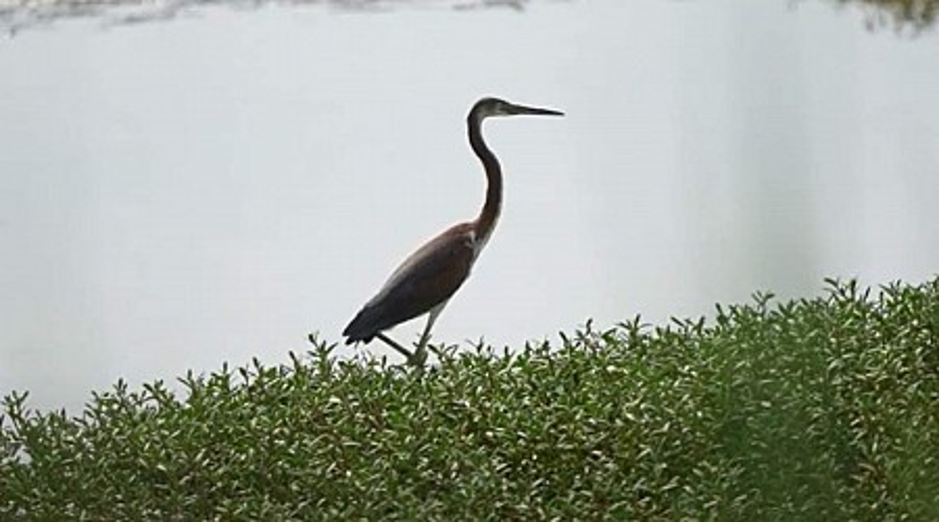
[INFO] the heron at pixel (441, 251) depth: 4.26 metres.
